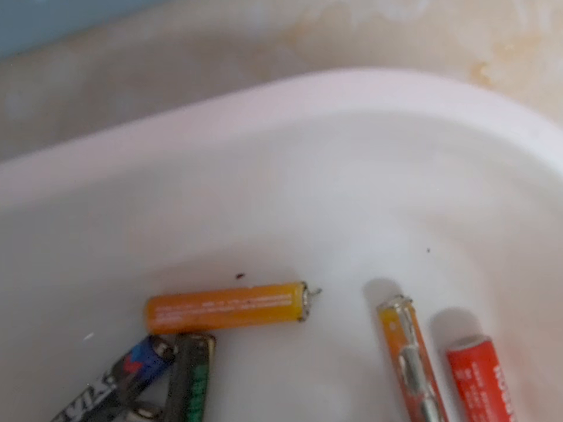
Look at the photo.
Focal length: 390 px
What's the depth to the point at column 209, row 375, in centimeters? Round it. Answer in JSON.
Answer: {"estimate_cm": 12}
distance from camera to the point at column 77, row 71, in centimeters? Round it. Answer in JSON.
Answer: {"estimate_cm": 14}
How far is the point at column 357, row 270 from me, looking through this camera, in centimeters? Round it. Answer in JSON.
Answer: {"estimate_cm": 12}
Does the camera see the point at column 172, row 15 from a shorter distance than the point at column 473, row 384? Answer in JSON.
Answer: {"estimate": false}
